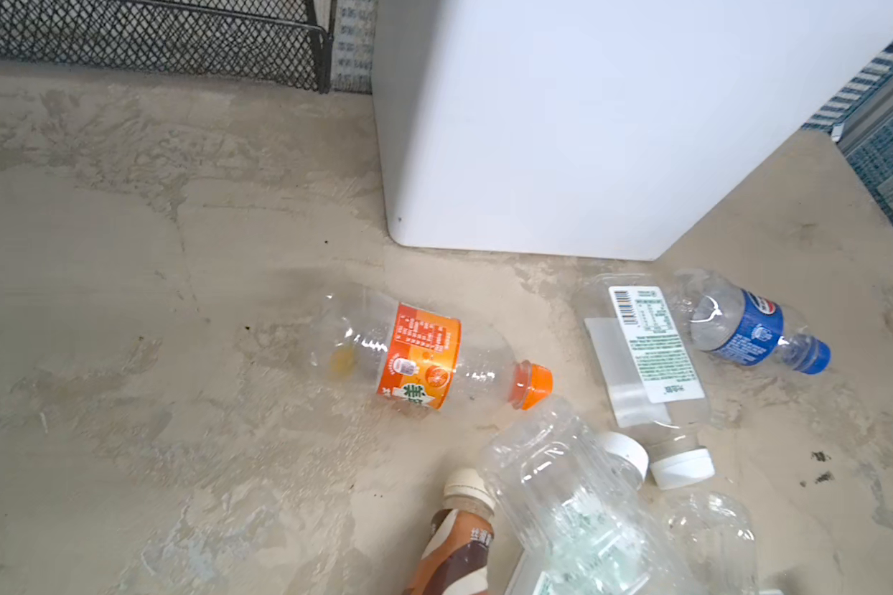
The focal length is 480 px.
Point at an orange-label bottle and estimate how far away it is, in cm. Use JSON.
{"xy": [427, 336], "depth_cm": 28.7}
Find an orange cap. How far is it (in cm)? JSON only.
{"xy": [533, 383], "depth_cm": 31.6}
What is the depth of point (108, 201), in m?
0.33
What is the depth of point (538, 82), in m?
0.26
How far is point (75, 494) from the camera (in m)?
0.25
